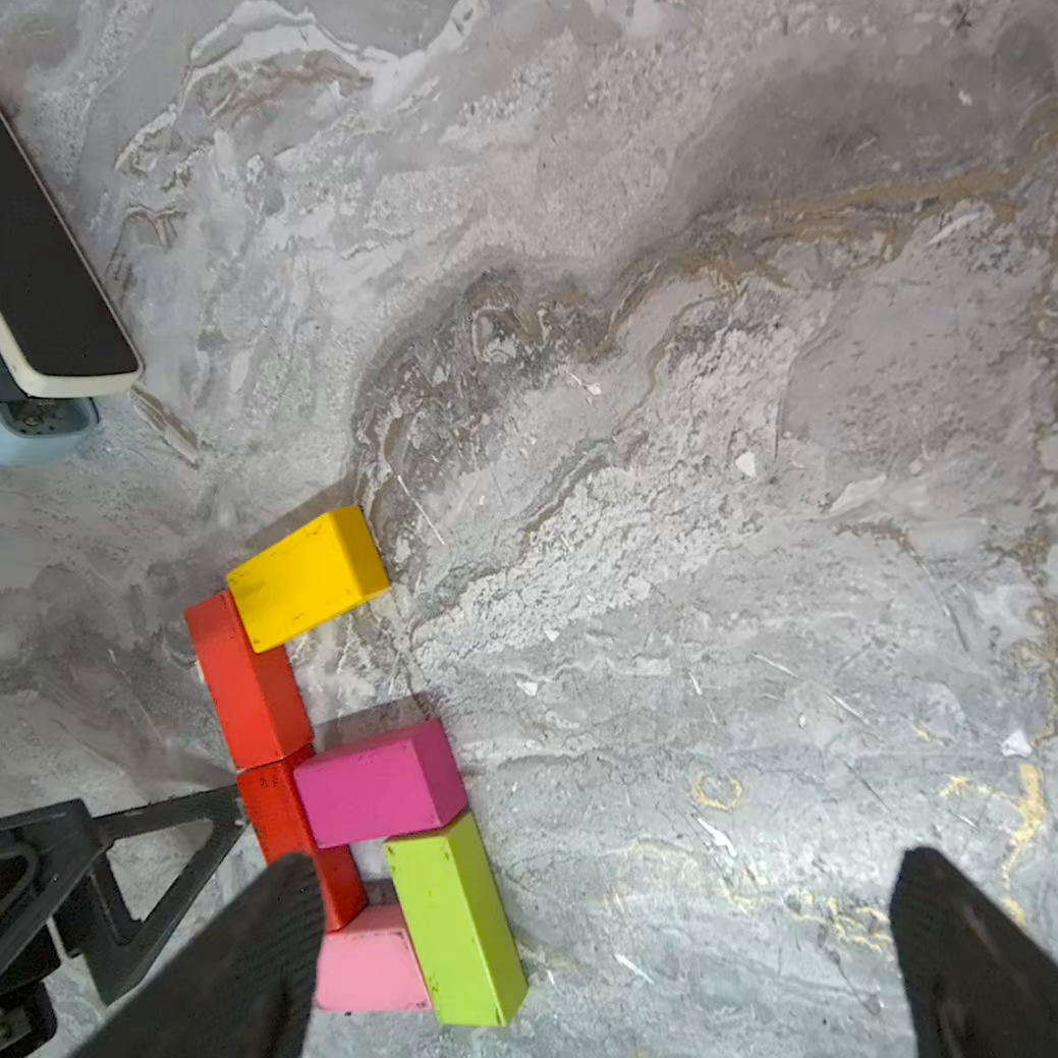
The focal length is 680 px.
1. Grasp planning: width of the yellow block located at (295,586)?
Roughly 30 millimeters
